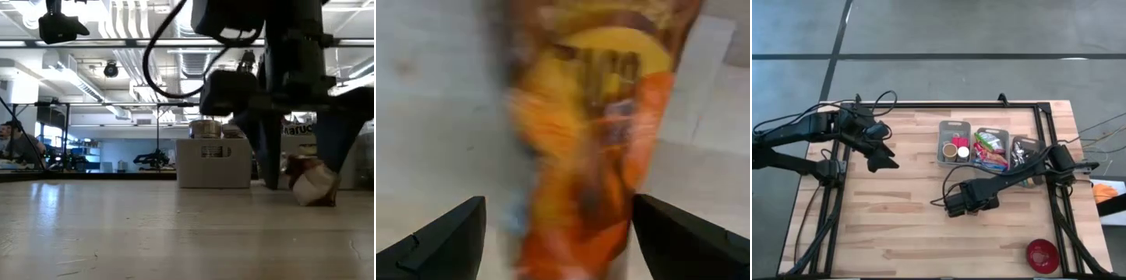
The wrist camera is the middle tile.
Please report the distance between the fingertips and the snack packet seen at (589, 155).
I estimate 2.7 cm.
